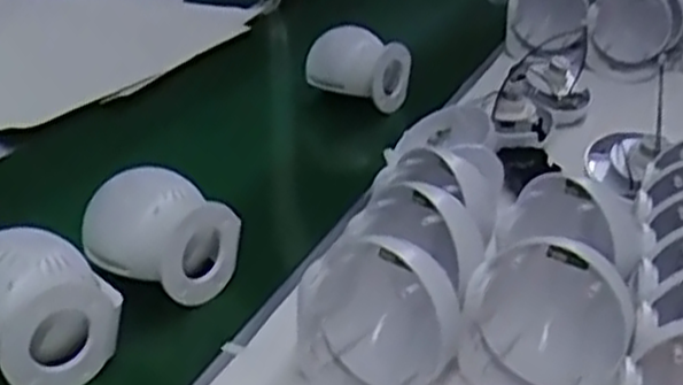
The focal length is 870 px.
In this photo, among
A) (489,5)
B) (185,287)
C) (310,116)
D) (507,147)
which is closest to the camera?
(185,287)

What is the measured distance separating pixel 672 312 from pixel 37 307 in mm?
417

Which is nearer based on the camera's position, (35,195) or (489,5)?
(35,195)

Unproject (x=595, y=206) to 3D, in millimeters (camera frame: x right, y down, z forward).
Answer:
(190, 10, 656)

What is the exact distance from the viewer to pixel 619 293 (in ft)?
1.931

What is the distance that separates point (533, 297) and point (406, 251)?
0.107 metres

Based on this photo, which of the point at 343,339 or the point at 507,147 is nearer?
the point at 343,339

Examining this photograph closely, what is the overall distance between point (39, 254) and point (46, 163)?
0.425m

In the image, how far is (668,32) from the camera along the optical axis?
3.853 ft

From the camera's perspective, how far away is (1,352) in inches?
23.13

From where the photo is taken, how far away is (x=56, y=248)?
644 mm

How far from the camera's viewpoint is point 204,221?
720 millimetres

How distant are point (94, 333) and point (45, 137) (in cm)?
46.5

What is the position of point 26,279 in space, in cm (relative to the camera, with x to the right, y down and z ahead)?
(-21.8, 6.1, 60.4)

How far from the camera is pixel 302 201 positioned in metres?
1.608

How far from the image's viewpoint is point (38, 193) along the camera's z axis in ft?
3.353

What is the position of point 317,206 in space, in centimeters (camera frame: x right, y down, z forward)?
(-4.4, 2.5, 159.3)

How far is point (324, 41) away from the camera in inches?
43.54

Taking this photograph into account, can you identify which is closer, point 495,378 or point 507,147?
point 495,378

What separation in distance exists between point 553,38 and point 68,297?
2.695 ft

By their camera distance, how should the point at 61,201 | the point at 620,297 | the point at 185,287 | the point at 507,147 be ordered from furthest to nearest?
the point at 61,201 → the point at 507,147 → the point at 185,287 → the point at 620,297

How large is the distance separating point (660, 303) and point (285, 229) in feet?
3.612

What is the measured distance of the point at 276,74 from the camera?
157.1cm
